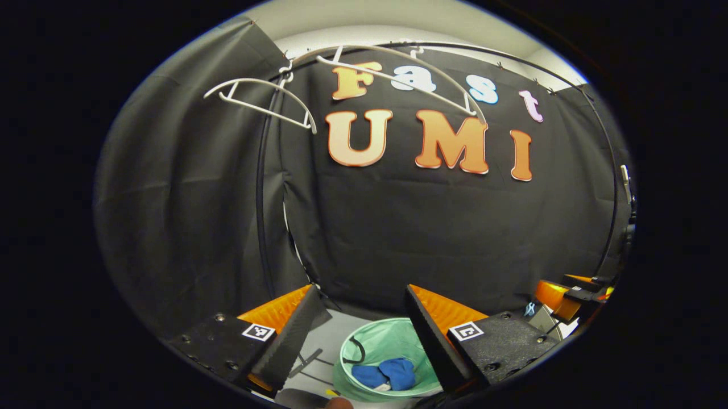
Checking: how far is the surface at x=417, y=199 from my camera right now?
approx. 32.2 inches

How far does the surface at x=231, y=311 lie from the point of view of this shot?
approx. 19.3 inches

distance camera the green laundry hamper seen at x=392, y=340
approx. 19.5 inches

